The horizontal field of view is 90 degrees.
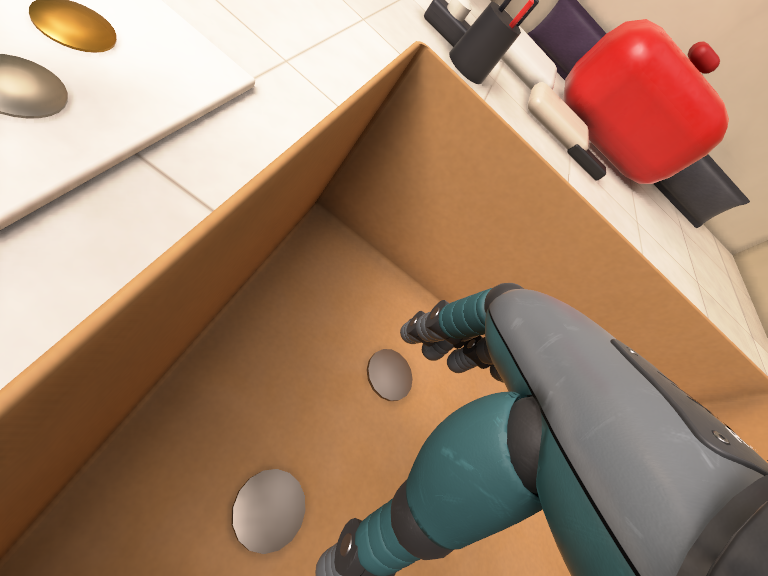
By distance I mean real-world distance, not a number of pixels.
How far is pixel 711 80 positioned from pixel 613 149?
537 millimetres

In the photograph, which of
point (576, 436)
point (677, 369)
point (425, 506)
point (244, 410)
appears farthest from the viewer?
point (677, 369)

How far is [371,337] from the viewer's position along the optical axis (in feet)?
1.377

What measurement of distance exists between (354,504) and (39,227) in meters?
0.339

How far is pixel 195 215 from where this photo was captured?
1.235ft

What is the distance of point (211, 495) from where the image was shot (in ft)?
0.913

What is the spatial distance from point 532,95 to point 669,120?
39.7 centimetres

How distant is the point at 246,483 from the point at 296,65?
1.843 feet

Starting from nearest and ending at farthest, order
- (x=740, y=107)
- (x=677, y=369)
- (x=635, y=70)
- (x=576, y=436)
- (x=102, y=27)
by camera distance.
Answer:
(x=576, y=436) → (x=102, y=27) → (x=677, y=369) → (x=635, y=70) → (x=740, y=107)

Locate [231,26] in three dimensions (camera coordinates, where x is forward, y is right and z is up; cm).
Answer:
(53.5, -21.3, 36.5)

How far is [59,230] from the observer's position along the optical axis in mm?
306

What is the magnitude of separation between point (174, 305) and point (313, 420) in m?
0.214

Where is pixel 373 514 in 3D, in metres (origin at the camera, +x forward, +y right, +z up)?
(0.128, -0.003, -0.075)

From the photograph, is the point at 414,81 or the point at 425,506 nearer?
the point at 425,506

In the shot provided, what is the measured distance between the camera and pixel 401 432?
387 mm

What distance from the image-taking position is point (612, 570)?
6.2cm

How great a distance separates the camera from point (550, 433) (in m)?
0.082

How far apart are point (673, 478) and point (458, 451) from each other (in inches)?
1.73

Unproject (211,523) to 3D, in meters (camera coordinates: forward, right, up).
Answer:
(0.271, -0.122, -0.166)

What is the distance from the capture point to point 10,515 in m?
0.161

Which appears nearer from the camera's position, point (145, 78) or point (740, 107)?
point (145, 78)

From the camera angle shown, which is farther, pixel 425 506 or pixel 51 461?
pixel 51 461

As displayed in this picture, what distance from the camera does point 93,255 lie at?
31.1 cm
